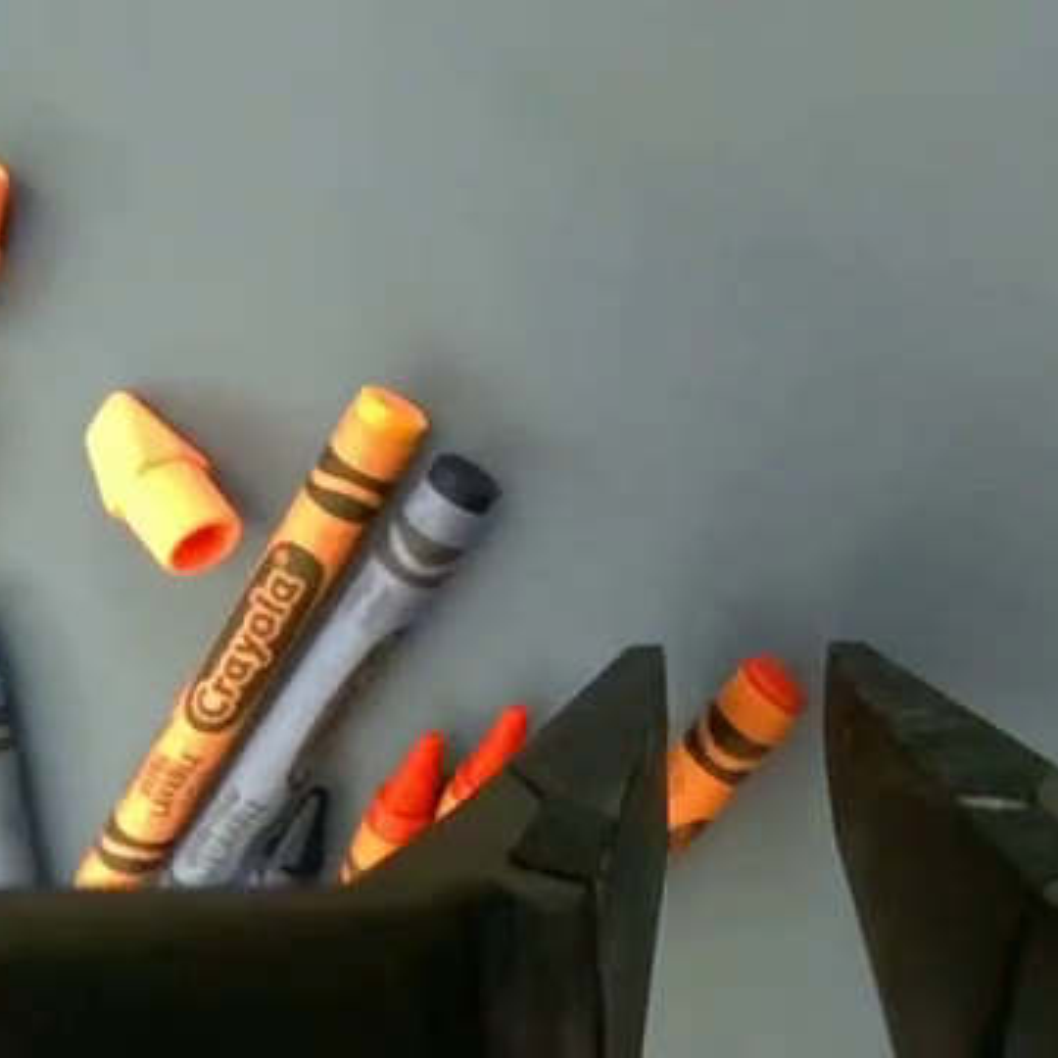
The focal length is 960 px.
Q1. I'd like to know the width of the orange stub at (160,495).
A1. 1.1cm

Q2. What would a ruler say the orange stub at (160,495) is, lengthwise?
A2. 2.3cm

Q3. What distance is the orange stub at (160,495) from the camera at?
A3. 11.2cm

